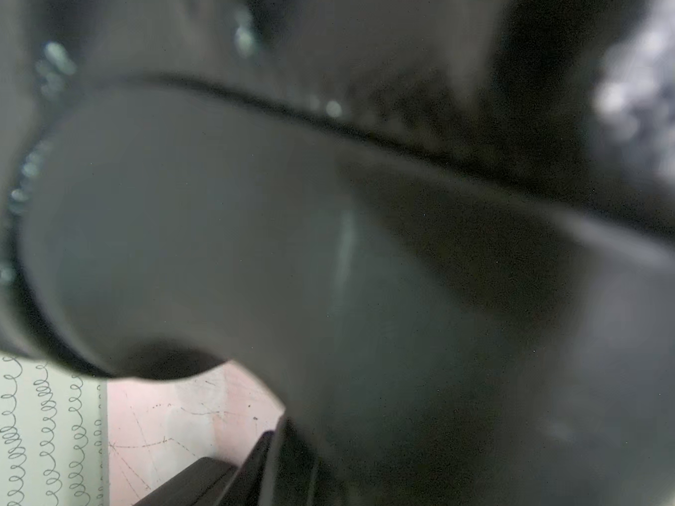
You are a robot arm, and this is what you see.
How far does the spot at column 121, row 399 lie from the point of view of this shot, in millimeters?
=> The spot at column 121, row 399 sits about 394 millimeters away.
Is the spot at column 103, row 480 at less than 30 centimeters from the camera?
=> No.
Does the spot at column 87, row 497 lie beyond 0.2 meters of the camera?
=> Yes.
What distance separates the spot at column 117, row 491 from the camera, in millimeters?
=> About 413 millimeters from the camera.
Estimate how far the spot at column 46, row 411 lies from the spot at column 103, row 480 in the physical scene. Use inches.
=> Somewhere around 4.8 inches.
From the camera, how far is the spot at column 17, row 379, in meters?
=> I'd say 0.352 meters.
